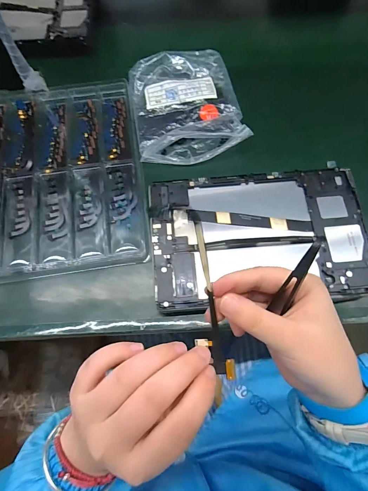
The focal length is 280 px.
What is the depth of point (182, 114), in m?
0.363
